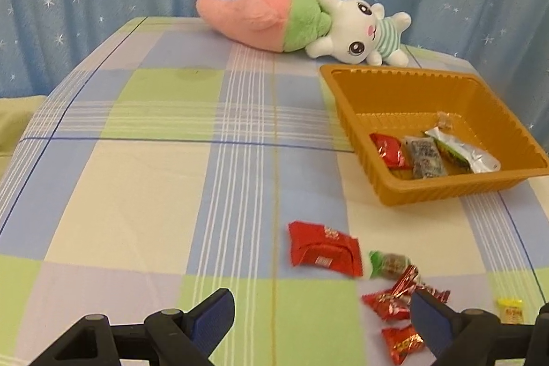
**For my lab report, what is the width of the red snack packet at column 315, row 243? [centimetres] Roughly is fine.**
3 centimetres

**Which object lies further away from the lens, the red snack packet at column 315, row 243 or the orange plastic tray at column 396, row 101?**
the orange plastic tray

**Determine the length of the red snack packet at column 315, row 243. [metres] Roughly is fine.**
0.06 metres

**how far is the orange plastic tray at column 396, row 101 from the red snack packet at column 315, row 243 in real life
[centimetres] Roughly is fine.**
28 centimetres

